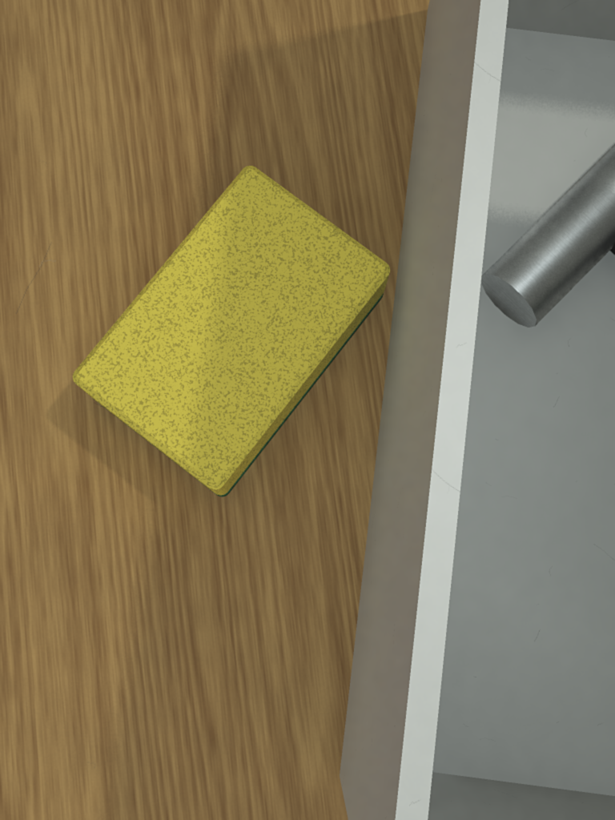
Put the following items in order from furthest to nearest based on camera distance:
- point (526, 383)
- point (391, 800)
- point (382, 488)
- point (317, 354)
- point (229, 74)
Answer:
point (229, 74) → point (526, 383) → point (317, 354) → point (382, 488) → point (391, 800)

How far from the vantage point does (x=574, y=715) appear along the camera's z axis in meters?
0.336

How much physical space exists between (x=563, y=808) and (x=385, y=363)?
0.539ft

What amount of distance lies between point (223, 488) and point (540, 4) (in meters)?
0.222

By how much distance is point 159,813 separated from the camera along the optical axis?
1.088ft

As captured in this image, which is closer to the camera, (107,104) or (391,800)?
(391,800)

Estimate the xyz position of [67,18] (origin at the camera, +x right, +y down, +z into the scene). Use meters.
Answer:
(-0.098, -0.159, 0.385)

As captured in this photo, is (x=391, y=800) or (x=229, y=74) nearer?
(x=391, y=800)

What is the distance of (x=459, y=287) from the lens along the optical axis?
189 millimetres

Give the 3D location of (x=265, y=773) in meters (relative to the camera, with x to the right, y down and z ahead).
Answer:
(-0.015, 0.128, 0.334)

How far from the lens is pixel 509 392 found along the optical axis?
0.356 m

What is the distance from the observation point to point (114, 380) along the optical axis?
326 millimetres

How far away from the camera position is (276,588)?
0.346 m

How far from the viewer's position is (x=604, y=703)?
1.104 feet

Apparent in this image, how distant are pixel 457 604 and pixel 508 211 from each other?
0.498 ft

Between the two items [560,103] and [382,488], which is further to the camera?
[560,103]

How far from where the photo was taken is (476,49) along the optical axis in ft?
0.650

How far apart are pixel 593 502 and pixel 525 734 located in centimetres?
8.7

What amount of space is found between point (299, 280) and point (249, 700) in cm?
15.1

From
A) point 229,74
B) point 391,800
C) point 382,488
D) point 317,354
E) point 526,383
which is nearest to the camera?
point 391,800

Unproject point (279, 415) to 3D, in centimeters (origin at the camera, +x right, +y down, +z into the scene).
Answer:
(-1.0, 0.2, 32.9)

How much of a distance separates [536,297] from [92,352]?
6.22 inches

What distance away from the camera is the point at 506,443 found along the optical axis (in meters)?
0.353
